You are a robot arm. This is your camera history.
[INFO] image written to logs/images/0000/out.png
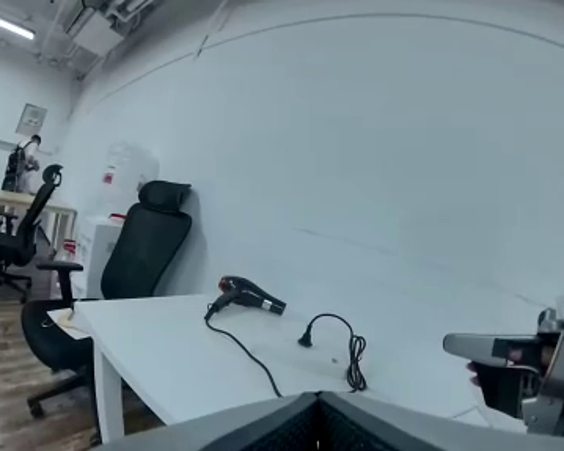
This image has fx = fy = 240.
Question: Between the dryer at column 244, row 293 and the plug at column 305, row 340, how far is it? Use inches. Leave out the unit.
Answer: 12.5

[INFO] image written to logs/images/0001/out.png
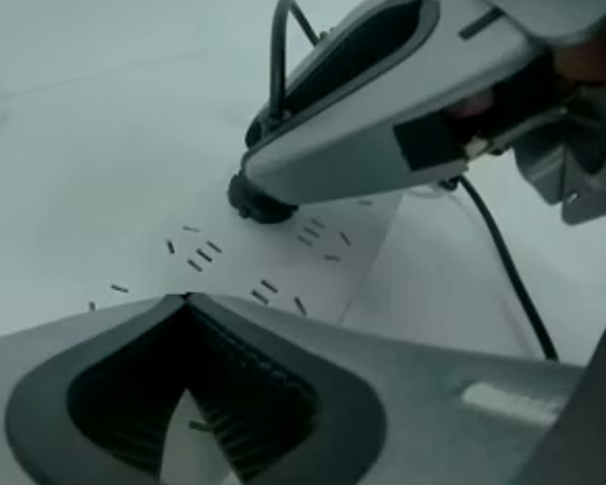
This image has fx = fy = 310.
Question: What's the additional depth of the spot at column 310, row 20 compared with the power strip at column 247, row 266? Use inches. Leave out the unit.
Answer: 10.5

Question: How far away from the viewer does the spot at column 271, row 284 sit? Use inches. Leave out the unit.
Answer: 5.8

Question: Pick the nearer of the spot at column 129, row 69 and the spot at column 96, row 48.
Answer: spot at column 96, row 48

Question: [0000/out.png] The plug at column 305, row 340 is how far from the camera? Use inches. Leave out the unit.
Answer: 19.9

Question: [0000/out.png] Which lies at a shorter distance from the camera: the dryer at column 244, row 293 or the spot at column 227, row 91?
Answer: dryer at column 244, row 293

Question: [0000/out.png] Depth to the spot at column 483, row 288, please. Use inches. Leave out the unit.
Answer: 20.9

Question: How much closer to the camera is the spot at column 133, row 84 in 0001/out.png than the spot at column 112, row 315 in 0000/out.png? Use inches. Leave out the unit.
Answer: 8.0

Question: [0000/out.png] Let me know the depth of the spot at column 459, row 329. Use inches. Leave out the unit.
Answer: 21.1

